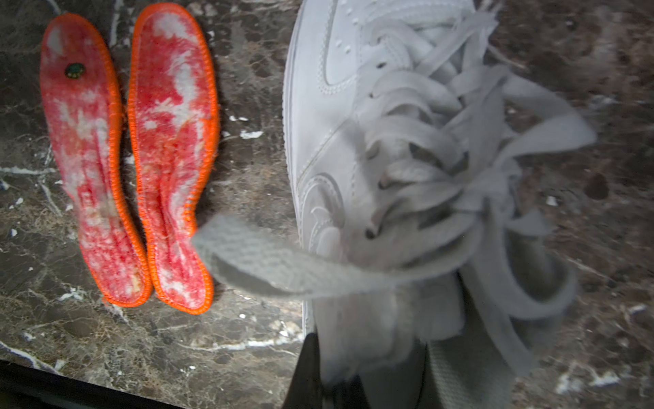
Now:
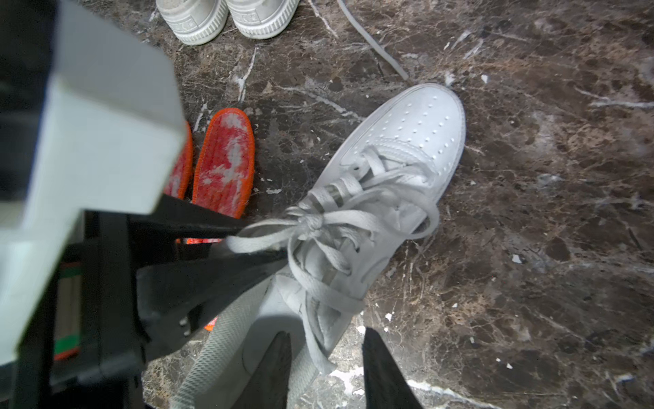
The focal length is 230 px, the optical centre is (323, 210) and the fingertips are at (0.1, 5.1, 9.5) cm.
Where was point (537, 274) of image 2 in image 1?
[571, 216]
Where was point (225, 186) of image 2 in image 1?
[179, 131]
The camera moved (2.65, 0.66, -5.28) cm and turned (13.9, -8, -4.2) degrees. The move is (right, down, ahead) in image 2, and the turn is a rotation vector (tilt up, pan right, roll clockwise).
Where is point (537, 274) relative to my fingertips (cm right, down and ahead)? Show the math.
Same point in image 1: (571, 216)
Lens distortion: small
With the camera's turn undone = (571, 216) rotated by (-13.9, 8, 4.2) degrees = (667, 305)
Parallax in x = 667 - 537 = 130 px
Pixels from centre = 667 - 323 = 344 px
Depth = (focal length × move right - pixels from centre × move ahead) / parallax = (230 × 2.65 - 344 × (-5.28)) / 130 = (609.5 - (-1816.32)) / 130 = 2425.82 / 130 = 18.7 cm
Right of the camera ≈ 17.5 cm
Down from the camera ≈ 4.9 cm
Offset = (right, down, depth) - fingertips = (17.5, 4.9, 18.7) - (0.1, 5.1, 9.5) = (17.4, -0.2, 9.2) cm
Would closing now pinch that exact spot? no
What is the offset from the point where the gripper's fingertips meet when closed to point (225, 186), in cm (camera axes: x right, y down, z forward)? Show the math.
Same point in image 1: (179, 131)
Lens distortion: small
With the camera's turn undone = (179, 131) rotated by (-13.9, 8, 4.2) degrees = (230, 185)
Parallax in x = 230 - 225 = 5 px, too small to triangulate
Depth by eye ≈ 26.1 cm
Right of the camera ≈ -11.2 cm
Down from the camera ≈ -2.5 cm
Offset = (right, down, depth) - fingertips = (-11.2, -2.5, 26.1) - (0.1, 5.1, 9.5) = (-11.3, -7.6, 16.6) cm
Would closing now pinch that exact spot? no
